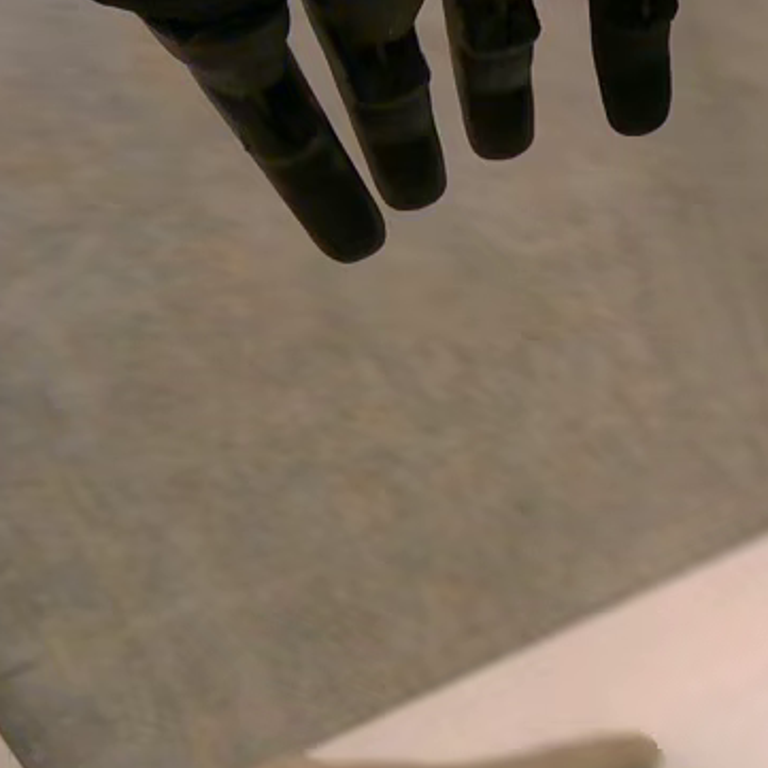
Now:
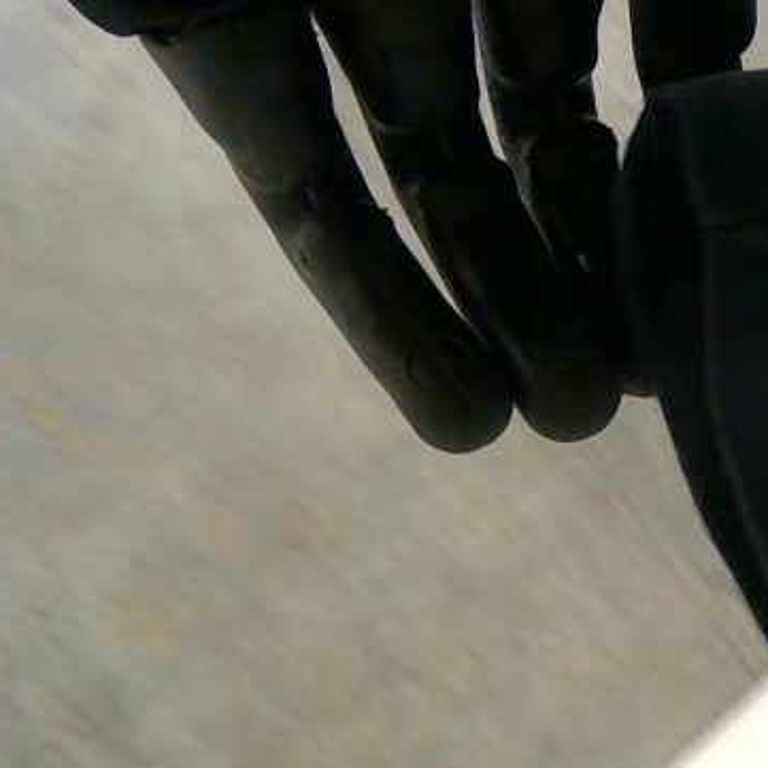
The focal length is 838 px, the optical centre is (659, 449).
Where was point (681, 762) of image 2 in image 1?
[683, 577]
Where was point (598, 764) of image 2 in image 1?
[581, 548]
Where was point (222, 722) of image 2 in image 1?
[110, 338]
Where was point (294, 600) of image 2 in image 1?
[243, 207]
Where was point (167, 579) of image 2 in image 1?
[71, 116]
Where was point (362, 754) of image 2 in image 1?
[286, 439]
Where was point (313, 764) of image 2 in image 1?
[219, 432]
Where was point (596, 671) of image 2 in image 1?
[612, 431]
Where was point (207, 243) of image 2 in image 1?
out of view
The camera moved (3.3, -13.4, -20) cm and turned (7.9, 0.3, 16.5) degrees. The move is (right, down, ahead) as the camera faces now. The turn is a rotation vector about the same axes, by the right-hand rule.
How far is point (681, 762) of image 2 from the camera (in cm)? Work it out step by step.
In image 1: (683, 577)
Lens distortion: small
Corrected for the turn = (683, 577) rotated by (-7.9, -0.3, -16.5) degrees = (733, 685)
Shift in y = 685 - 762 = -77 px
Pixels from centre = 685 - 449 = 236 px
Depth = (focal length · move down - pixels from centre · move ahead) / shift = (838 · (-13.4) - 236 · (-20)) / (-77) = (-11229.2 - (-4720)) / (-77) = -6509.2 / (-77) = 84.5 cm
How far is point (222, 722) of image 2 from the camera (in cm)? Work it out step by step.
In image 1: (110, 338)
Lens distortion: small
Corrected for the turn = (110, 338) rotated by (-7.9, -0.3, -16.5) degrees = (109, 614)
Shift in x = 109 - 222 = -113 px
Pixels from centre = 109 - 659 = -550 px
Depth = (focal length · move right - pixels from centre · move ahead) / shift = (838 · 3.3 - (-550) · (-20)) / (-113) = (2765.4 - 11000) / (-113) = -8234.6 / (-113) = 72.9 cm
